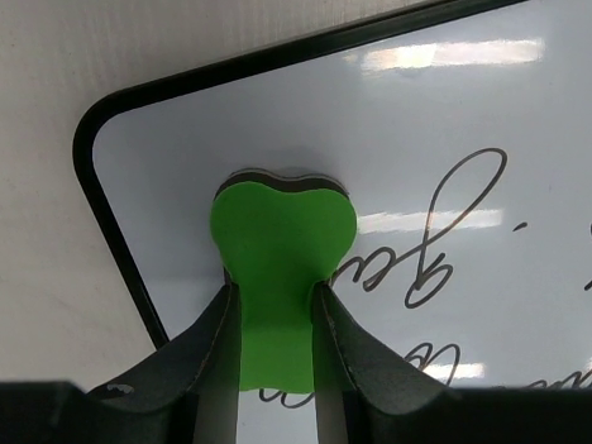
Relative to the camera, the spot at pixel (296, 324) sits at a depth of 15 cm.
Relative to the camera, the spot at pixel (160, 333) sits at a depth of 17 cm.
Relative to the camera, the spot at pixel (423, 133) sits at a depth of 15 cm.
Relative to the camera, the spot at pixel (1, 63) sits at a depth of 14 cm.
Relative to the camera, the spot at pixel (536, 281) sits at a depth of 17 cm.
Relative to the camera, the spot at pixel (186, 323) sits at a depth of 17 cm.
